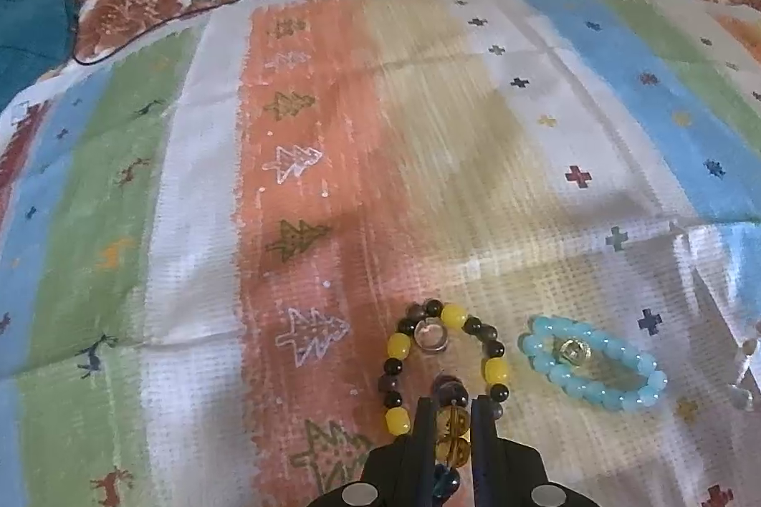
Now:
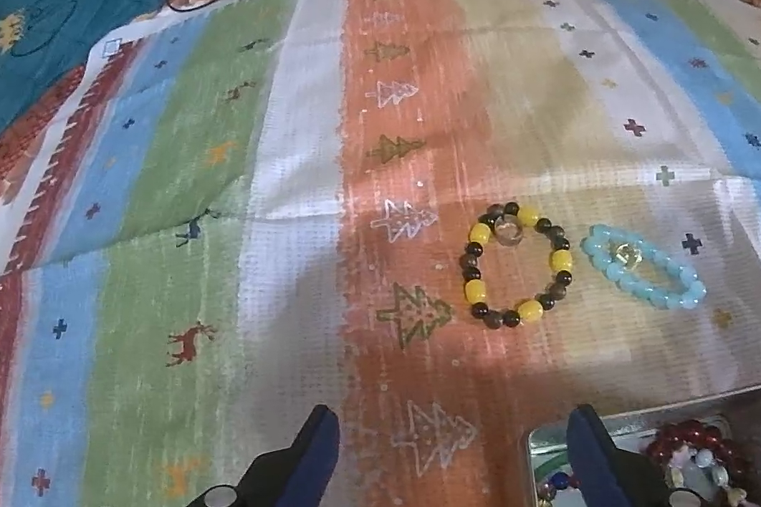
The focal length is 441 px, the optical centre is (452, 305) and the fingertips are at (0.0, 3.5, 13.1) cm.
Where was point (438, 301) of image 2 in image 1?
[357, 435]
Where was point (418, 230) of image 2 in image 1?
[327, 347]
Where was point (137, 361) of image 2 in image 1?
out of view
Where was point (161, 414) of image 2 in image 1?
out of view
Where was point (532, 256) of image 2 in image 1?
[462, 366]
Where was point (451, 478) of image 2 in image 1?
out of view
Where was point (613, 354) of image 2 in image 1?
[561, 476]
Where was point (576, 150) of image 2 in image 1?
[508, 218]
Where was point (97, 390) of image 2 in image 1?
out of view
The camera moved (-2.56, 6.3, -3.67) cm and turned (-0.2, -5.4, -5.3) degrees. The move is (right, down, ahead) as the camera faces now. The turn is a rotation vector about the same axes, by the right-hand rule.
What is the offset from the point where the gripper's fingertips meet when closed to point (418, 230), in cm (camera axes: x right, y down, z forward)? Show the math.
In image 1: (327, 347)
Lens distortion: small
Corrected for the turn = (327, 347) rotated by (0.2, 5.4, 5.3) degrees = (368, 335)
Shift in y = 335 - 230 = 105 px
Pixels from centre = 335 - 305 = 30 px
Depth = (focal length * move down - pixels from centre * move ahead) / shift = (441 * 6.3 - 30 * (-3.67)) / 105 = (2778.3 - (-110.1)) / 105 = 2888.4 / 105 = 27.5 cm
Right of the camera = (x - centre x) * depth / focal length = (418 - 452) * 27.5 / 441 = -2.1 cm
Down from the camera = (y - centre y) * depth / focal length = (230 - 305) * 27.5 / 441 = -4.7 cm
Offset = (right, down, depth) - fingertips = (-2.1, -4.7, 27.5) - (0.0, 3.5, 13.1) = (-2.1, -8.2, 14.4) cm
Is that point where the fingertips would close? no
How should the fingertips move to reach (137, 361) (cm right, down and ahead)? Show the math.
In image 1: out of view, so can't triangulate
Depth ~ 22.1 cm
Right of the camera ~ -19.6 cm
Down from the camera ~ 3.5 cm
Offset = (right, down, depth) - fingertips = (-19.6, 3.5, 22.1) - (0.0, 3.5, 13.1) = (-19.6, 0.0, 9.0) cm
Is that point where the fingertips would close? no
